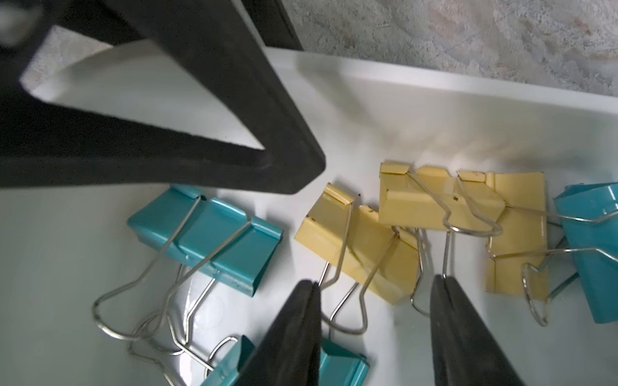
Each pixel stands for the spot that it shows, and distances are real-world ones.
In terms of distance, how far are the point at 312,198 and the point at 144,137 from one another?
88 mm

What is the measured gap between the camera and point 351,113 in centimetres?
11.8

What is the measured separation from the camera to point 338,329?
14.4cm

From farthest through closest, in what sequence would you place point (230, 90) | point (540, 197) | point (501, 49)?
point (501, 49) > point (540, 197) > point (230, 90)

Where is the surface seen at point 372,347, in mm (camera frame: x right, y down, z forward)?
(28, 60, 145)

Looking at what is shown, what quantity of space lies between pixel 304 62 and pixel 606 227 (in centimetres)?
12.9

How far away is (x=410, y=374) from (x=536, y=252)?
7.2 centimetres

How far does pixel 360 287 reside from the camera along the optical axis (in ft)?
0.49

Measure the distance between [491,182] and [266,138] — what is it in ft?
0.36

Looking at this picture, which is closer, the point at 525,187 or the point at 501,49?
the point at 525,187

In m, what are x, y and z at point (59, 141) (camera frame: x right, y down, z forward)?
(-0.042, -0.009, 0.067)

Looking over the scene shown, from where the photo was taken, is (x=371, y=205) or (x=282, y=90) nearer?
(x=282, y=90)

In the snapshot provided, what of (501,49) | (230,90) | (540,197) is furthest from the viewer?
(501,49)

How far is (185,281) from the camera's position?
5.88 inches

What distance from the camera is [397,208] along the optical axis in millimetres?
136

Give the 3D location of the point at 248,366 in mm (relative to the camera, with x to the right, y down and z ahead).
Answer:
(-10, 30, 69)

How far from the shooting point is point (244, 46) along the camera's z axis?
0.207 feet

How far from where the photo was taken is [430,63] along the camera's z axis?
16.5 centimetres

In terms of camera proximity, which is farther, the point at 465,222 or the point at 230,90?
the point at 465,222

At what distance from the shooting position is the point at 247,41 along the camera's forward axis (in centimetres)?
6.4

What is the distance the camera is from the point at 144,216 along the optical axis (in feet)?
0.47

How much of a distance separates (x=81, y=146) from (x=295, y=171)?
1.75 inches
